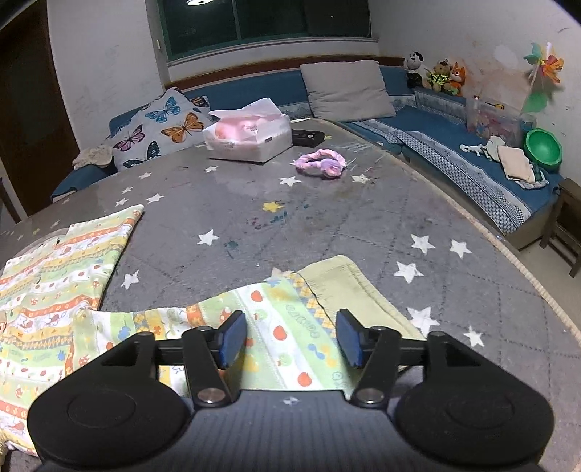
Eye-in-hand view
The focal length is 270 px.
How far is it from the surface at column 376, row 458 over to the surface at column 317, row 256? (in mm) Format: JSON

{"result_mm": 186}

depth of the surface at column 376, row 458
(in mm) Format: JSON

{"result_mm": 36}

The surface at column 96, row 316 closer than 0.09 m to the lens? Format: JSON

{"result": false}

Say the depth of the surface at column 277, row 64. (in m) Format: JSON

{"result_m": 1.78}

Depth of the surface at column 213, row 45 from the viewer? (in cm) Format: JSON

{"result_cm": 184}

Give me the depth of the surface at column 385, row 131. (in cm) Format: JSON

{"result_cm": 138}

